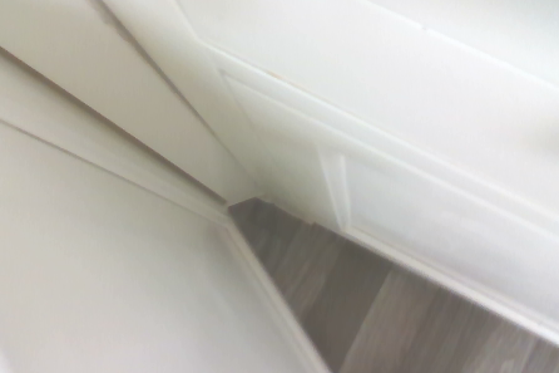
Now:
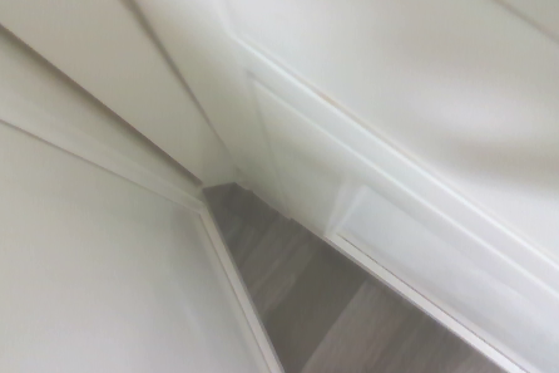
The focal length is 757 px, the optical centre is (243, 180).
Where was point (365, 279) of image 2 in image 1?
[389, 268]
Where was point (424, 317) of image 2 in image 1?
[449, 295]
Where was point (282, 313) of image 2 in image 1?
[317, 311]
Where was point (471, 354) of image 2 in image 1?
[499, 324]
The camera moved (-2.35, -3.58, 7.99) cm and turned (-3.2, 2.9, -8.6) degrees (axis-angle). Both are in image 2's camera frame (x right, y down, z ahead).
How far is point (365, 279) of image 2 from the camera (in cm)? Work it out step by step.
In image 1: (389, 268)
Lens distortion: small
Without the rotation = (389, 268) rotated by (3.2, -2.9, 8.6) degrees = (338, 243)
Disparity in y = 243 - 279 = -36 px
Pixels from centre = 243 - 180 = 63 px
Depth = (focal length * move down - pixels from centre * move ahead) / disparity = (757 * (-3.58) - 63 * 7.99) / (-36) = (-2710.06 - 503.37) / (-36) = -3213.43 / (-36) = 89.3 cm
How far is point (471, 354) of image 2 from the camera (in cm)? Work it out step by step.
In image 1: (499, 324)
Lens distortion: small
Without the rotation = (499, 324) rotated by (3.2, -2.9, 8.6) degrees = (434, 312)
Disparity in y = 312 - 354 = -42 px
Pixels from centre = 312 - 180 = 132 px
Depth = (focal length * move down - pixels from centre * move ahead) / disparity = (757 * (-3.58) - 132 * 7.99) / (-42) = (-2710.06 - 1054.68) / (-42) = -3764.74 / (-42) = 89.6 cm
